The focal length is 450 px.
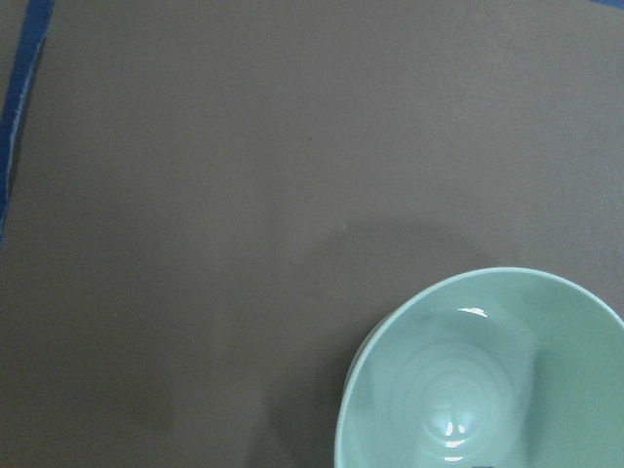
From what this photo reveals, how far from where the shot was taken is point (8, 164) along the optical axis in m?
0.182

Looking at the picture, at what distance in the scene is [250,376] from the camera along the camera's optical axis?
18.9 cm

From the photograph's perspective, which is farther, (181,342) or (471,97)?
(471,97)

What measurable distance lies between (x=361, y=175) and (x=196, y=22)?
99 mm

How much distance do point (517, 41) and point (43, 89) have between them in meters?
0.216

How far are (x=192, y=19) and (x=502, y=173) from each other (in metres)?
0.156

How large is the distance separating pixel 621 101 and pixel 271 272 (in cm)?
19.2

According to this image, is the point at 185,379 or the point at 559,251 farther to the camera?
the point at 559,251

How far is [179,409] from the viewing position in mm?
183

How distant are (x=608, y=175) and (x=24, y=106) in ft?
0.870

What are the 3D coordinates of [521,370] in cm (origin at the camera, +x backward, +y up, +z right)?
(-19.7, -5.9, 9.1)

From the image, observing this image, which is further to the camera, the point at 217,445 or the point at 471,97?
the point at 471,97

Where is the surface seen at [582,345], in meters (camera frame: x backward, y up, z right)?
(-0.181, -0.044, 0.108)

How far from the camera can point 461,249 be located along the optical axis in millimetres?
206

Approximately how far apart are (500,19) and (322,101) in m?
0.099

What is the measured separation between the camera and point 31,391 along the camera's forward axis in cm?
17.6

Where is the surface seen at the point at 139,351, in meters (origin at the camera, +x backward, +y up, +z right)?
(-0.183, -0.046, -0.070)

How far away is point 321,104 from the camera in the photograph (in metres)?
0.203

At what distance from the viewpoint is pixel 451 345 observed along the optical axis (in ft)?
0.645

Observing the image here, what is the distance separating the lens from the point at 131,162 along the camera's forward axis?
19.0cm

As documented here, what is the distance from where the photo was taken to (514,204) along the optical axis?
0.211m
